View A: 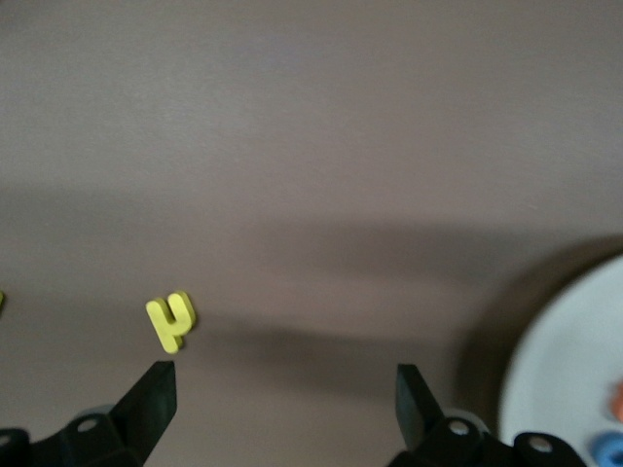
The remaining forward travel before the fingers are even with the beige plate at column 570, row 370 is 47 mm.
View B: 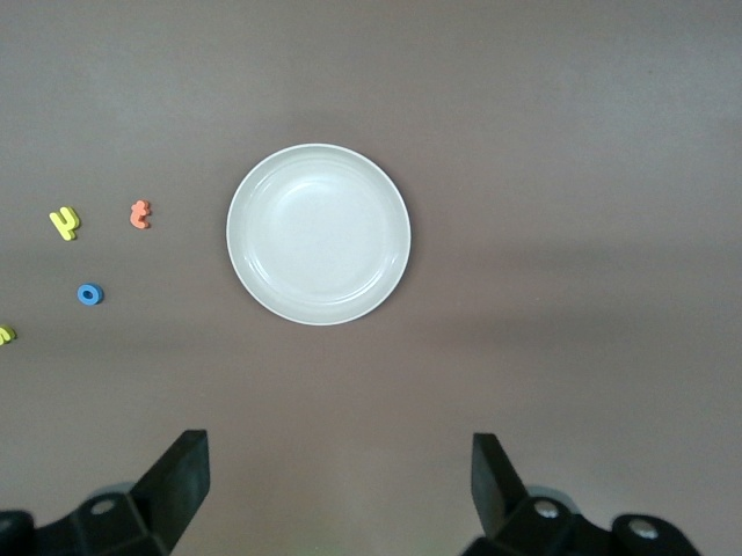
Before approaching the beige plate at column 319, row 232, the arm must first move 47 mm left and 73 mm up.
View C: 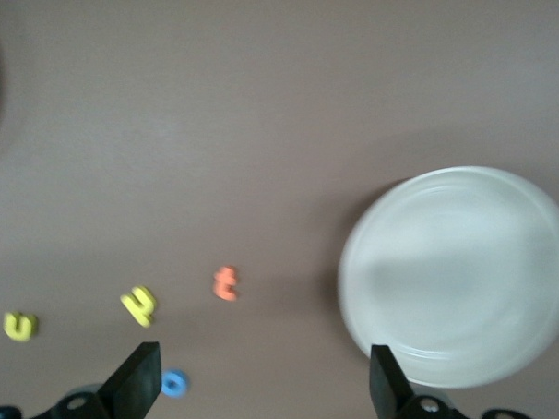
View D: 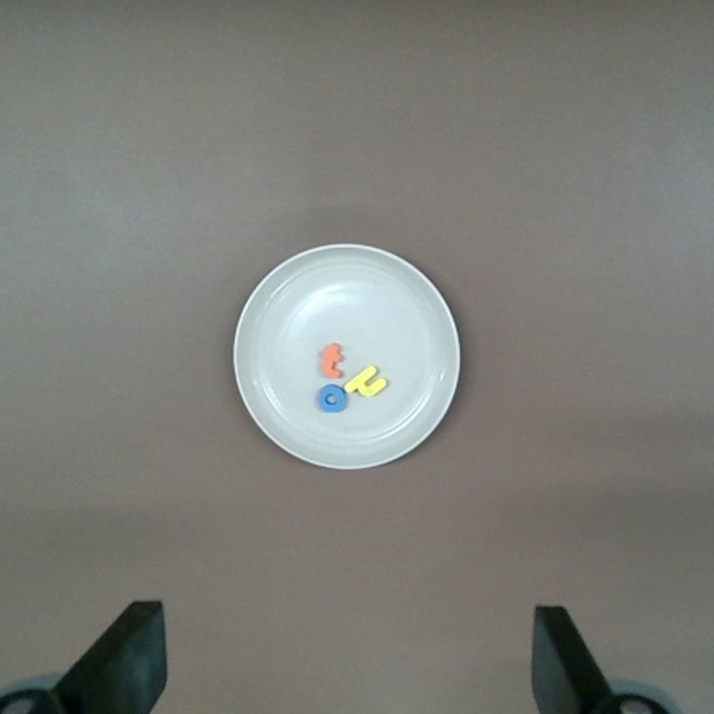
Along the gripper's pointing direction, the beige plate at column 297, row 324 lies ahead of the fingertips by 413 mm.
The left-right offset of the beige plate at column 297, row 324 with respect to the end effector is 74 mm left.
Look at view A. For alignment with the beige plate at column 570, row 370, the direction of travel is right.
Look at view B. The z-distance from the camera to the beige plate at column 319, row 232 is 502 mm.
